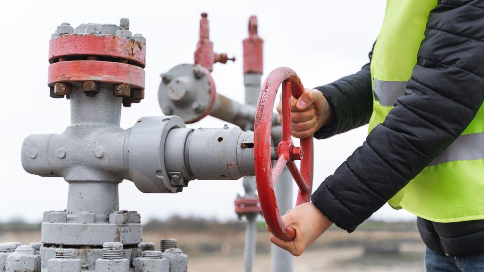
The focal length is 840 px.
(1) Measure the rusty flange @ [98, 61] to the red handwheel @ [283, 150], straight line. Give it in metres. Leave out the unit.
Solution: 0.5
(2) Distance from the handwheel spoke @ [286, 110] to the surface at [413, 15] (metres)? Leave out the unit.
Solution: 0.3
(3) Estimate depth: the rusty flange @ [98, 61]. Give it in metres. Leave out the unit.
Solution: 1.9
(4) Estimate how far the surface at [176, 160] lies from the surface at [450, 187] in the physical scene. Give it in metres. Leave out the unit.
Solution: 0.6
(5) Camera-to-handwheel spoke @ [286, 110] range (metres)? Leave out the unit.
Solution: 1.7
(6) More than 1.2 m between the camera and the red handwheel @ [283, 150]?
Solution: Yes.
(7) Say the depth of the surface at [455, 106]. Give it in metres. Leave out the unit.
Solution: 1.6
